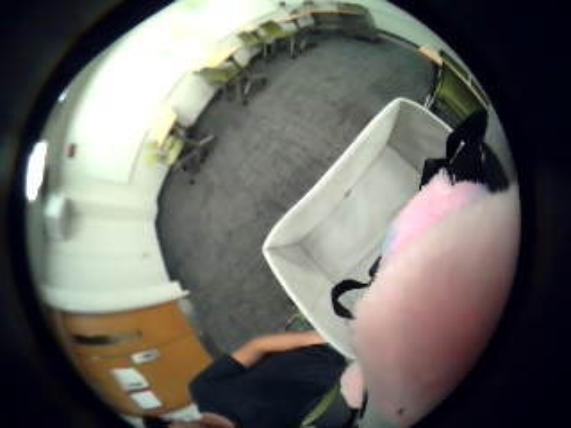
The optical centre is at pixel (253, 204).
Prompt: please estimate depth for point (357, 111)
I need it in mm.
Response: Roughly 881 millimetres.

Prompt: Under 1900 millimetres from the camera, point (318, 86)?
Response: yes

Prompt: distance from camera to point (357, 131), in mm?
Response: 878 millimetres.

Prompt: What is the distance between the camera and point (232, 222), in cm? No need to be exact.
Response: Point (232, 222) sits about 140 centimetres away.

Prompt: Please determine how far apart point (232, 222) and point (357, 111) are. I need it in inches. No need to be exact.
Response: Around 63 inches, point to point.

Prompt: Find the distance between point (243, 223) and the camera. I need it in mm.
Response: That's 1326 millimetres.

